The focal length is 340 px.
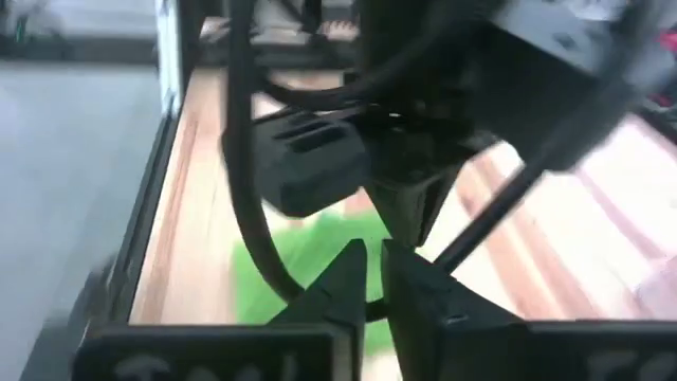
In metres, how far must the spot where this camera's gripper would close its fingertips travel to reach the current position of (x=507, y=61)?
0.084

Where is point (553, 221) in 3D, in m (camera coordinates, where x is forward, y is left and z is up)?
(0.371, -0.233, -0.032)

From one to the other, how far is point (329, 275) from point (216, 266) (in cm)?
23.7

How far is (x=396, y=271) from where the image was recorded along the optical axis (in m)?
0.088

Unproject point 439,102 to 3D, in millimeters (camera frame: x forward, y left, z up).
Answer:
(140, -41, 37)

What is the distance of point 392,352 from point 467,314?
225mm

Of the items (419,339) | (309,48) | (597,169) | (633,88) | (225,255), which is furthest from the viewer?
(309,48)

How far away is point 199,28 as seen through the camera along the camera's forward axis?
0.491 metres

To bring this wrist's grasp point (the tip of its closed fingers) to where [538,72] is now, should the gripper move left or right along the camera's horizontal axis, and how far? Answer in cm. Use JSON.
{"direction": "right", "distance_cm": 5.9}

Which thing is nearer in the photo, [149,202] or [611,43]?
[611,43]

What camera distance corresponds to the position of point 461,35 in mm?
123

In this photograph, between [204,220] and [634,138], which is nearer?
[204,220]

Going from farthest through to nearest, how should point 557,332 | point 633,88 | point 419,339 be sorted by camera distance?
1. point 633,88
2. point 419,339
3. point 557,332

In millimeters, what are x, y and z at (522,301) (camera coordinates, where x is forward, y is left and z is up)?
(305, -163, -97)

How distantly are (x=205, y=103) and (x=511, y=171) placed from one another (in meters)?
0.385

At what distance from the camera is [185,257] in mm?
289

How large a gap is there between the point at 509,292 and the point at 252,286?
0.227 metres

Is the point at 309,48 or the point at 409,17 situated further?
the point at 309,48

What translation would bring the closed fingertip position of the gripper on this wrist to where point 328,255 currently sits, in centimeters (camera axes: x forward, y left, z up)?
(20.7, 2.1, -4.0)

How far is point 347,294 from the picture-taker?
0.069m

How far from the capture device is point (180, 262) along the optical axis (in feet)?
0.934

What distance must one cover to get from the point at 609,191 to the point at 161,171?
1.690 feet

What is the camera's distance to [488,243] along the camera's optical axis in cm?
34.2

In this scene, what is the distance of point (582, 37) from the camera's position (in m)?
0.116

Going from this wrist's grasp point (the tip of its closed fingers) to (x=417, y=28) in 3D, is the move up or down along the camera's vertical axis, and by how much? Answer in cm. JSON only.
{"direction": "up", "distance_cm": 8.0}

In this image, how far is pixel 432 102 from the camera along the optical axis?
0.461 ft
